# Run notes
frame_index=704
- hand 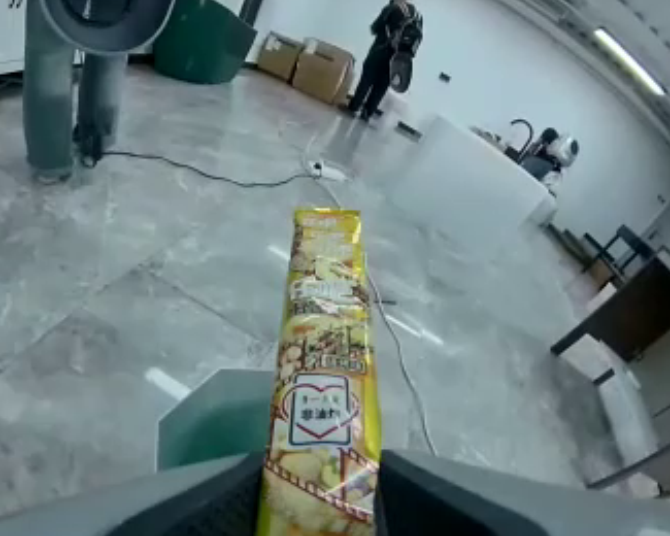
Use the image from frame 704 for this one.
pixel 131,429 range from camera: 43.4cm
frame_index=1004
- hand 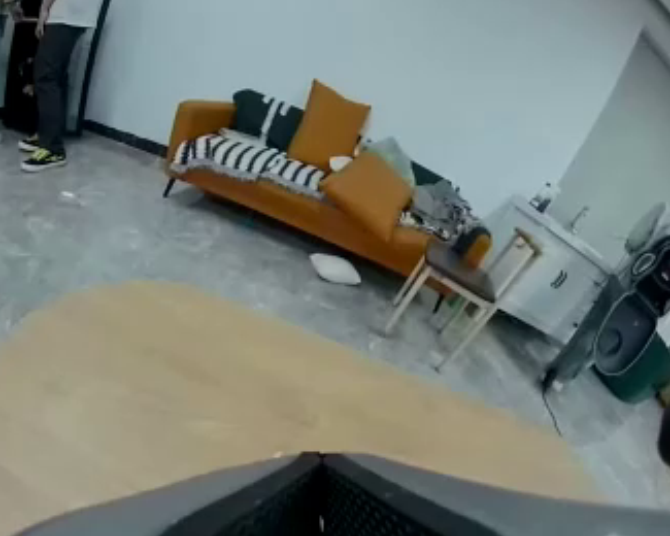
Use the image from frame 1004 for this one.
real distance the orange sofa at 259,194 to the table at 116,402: 131.5cm
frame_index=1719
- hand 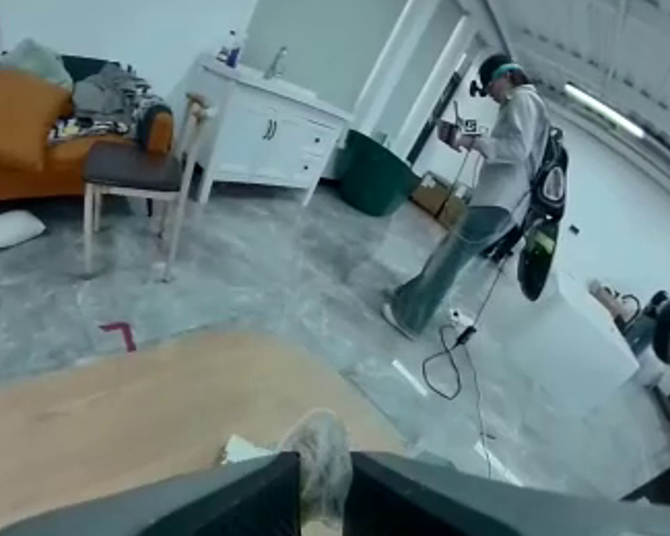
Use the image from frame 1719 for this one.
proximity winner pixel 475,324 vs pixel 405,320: Pixel 405,320
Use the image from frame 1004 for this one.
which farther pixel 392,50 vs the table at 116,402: Pixel 392,50
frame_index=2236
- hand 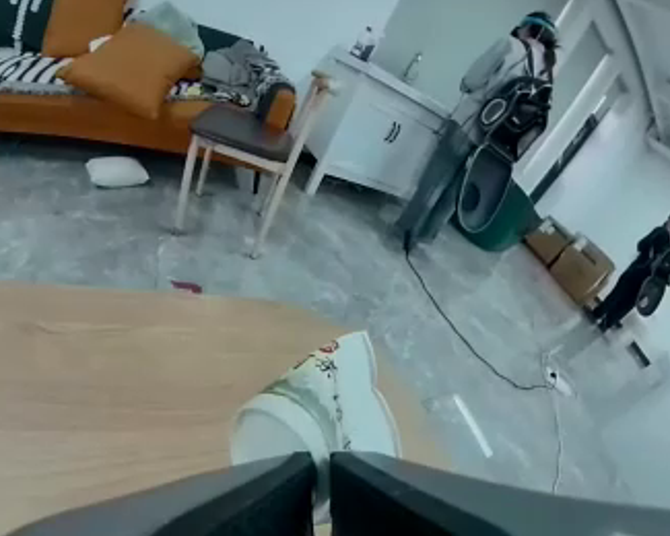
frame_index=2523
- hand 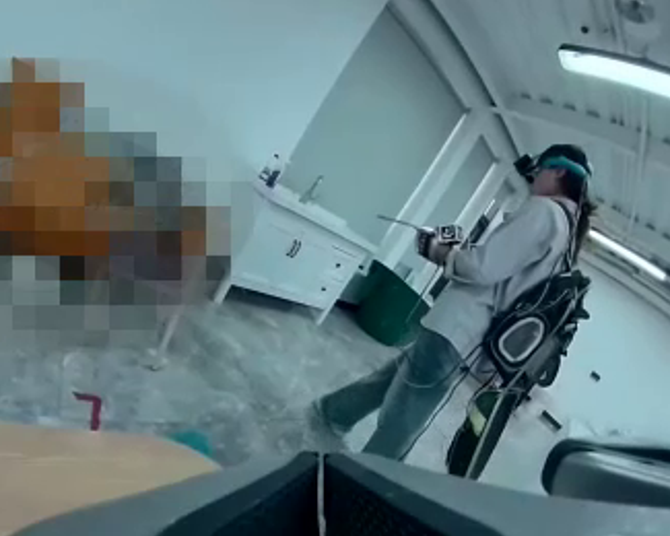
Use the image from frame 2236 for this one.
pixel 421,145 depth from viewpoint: 190.3cm
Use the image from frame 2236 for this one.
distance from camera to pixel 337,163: 180.1cm
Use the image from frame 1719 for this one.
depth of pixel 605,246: 417.2cm
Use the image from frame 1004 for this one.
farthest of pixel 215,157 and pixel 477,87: Pixel 477,87
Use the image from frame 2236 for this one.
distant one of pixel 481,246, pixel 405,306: Pixel 481,246
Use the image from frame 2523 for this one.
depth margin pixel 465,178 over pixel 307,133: 139.1cm
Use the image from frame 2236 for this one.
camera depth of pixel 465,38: 192.0cm
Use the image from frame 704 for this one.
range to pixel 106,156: 97.9cm
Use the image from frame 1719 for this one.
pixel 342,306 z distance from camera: 157.9cm
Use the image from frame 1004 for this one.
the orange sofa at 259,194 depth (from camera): 145.9cm
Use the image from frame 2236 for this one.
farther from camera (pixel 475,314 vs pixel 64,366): Pixel 475,314
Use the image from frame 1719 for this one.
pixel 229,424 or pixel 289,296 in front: Pixel 229,424
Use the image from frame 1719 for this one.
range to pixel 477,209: 142.8cm
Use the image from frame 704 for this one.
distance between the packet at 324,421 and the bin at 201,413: 28.4cm
